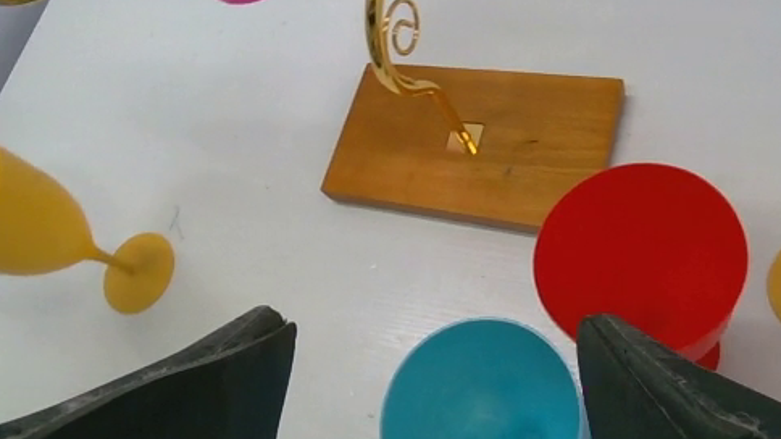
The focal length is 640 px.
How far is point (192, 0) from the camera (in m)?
0.660
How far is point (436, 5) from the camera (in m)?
0.550
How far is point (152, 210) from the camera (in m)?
0.572
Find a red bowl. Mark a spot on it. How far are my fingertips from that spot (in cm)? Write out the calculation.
Where the fingertips would meet: at (432, 318), depth ≈ 14.9 cm
Red bowl: at (643, 244), depth ≈ 25.6 cm
Forward = object depth - fingertip depth = 25.6 - 14.9 = 10.7 cm
Right of the fingertips ≈ 8.3 cm
Down from the fingertips ≈ -1.6 cm
Distance = sqrt(forward^2 + right^2 + down^2) = sqrt(10.7^2 + 8.3^2 + (-1.6)^2) = 13.6 cm
